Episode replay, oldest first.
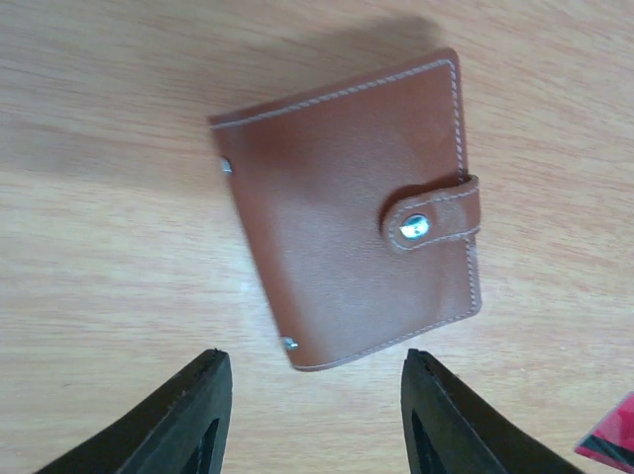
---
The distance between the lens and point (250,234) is 12.9 cm.
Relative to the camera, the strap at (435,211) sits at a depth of 13.2 cm.
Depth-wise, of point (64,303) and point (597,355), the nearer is point (64,303).
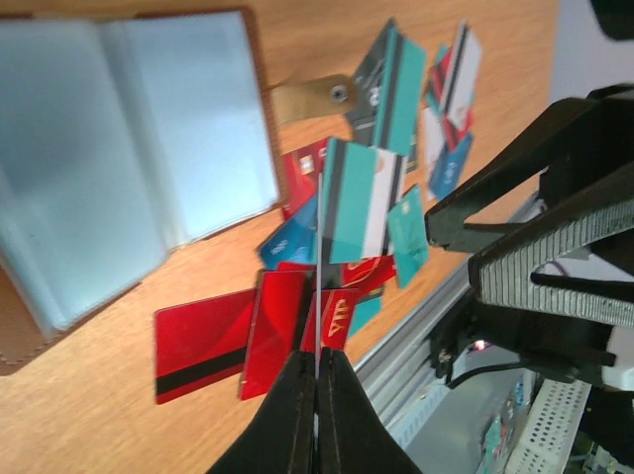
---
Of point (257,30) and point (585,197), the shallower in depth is point (585,197).
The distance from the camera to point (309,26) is 22.4 cm.
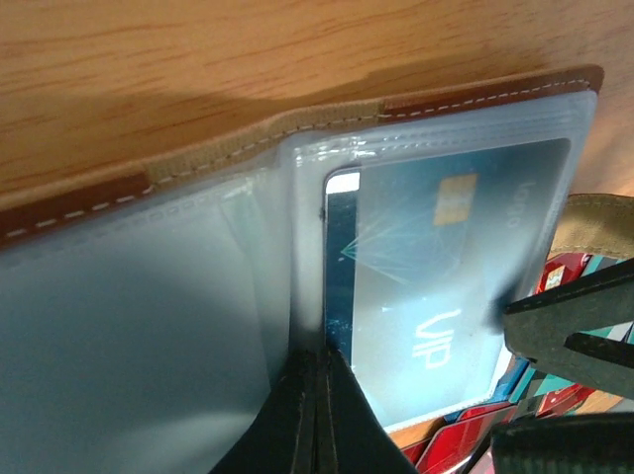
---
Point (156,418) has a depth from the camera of 8.1 cm.
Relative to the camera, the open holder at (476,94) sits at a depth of 8.2 cm.
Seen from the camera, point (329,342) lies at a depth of 9.1 cm.
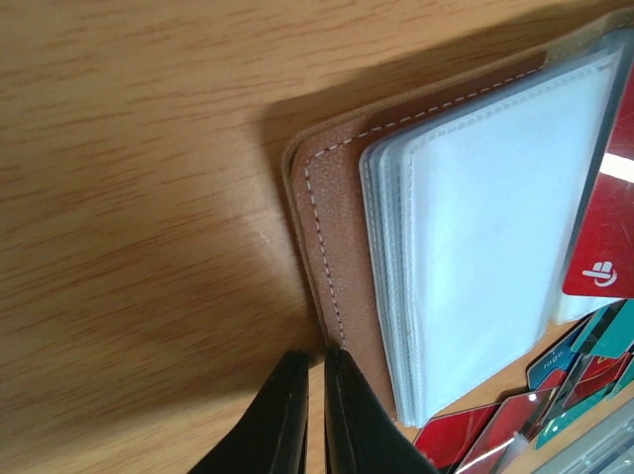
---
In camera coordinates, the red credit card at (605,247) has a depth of 11.1 cm.
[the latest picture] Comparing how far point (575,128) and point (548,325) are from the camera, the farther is point (548,325).
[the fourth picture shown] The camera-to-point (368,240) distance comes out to 7.9 cm.
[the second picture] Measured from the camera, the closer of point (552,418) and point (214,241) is point (214,241).
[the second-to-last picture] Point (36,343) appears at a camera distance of 6.2 cm.
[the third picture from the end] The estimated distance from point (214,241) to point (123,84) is 8.8 cm.
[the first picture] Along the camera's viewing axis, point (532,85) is 14.1 cm out.
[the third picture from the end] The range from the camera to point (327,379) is 7.9 cm.
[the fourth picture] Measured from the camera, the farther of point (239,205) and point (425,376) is point (425,376).
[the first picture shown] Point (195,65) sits 11.6 cm from the camera.
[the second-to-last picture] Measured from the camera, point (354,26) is 6.5 cm away.
